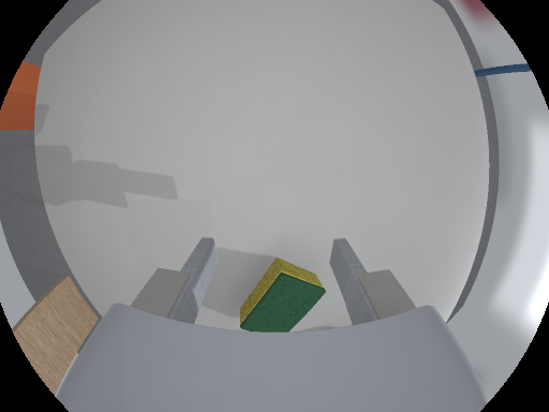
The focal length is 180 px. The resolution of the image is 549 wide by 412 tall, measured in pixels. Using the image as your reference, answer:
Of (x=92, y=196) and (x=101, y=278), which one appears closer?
(x=92, y=196)

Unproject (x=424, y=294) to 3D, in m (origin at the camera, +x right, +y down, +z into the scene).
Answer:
(0.337, 0.199, 0.274)

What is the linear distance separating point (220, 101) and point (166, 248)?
15.4 cm

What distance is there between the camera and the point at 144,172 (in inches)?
5.56

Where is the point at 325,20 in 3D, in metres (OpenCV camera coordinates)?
(0.059, -0.214, 0.124)

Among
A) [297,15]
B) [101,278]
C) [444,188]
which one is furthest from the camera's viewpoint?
[444,188]

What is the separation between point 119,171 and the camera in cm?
13.5

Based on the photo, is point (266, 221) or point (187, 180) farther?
point (266, 221)

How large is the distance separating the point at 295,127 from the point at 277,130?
0.017 m

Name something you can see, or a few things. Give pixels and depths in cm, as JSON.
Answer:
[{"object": "sponge", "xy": [280, 298], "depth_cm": 15.8}]

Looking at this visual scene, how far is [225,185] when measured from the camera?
0.518 ft

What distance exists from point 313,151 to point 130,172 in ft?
0.601

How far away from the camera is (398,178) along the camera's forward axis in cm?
18.5

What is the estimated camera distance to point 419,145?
18.0 centimetres

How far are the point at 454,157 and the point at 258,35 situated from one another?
1.150ft

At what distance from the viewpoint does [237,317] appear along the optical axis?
7.81 inches

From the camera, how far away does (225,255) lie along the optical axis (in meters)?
0.175

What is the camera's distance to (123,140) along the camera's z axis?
12.9 cm
